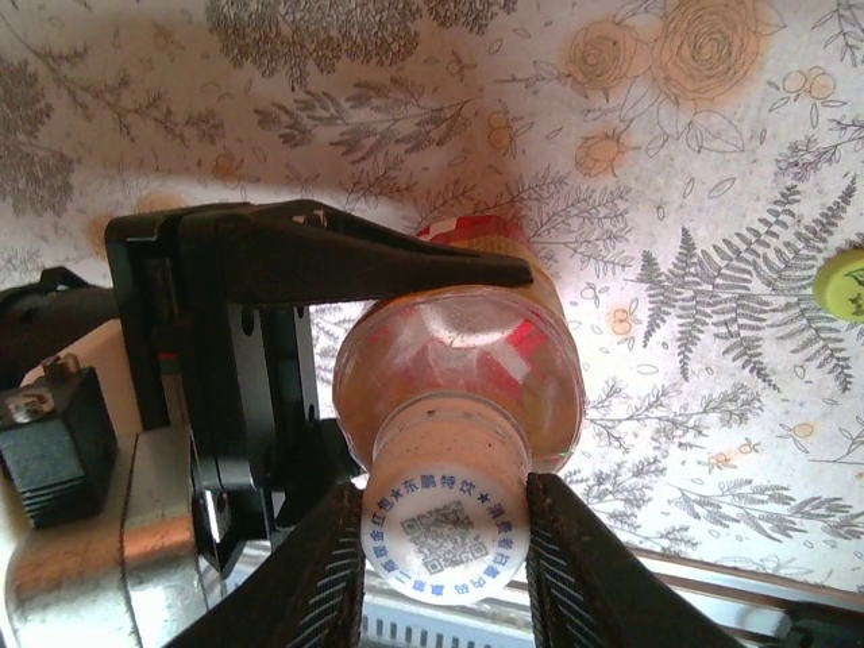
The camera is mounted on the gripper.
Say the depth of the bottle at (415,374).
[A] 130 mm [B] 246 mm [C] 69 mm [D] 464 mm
A

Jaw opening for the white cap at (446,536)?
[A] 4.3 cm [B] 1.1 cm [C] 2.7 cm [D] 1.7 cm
C

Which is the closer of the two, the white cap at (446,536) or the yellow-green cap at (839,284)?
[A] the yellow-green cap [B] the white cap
B

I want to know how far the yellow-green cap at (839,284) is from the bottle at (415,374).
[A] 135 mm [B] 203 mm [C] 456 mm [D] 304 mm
B

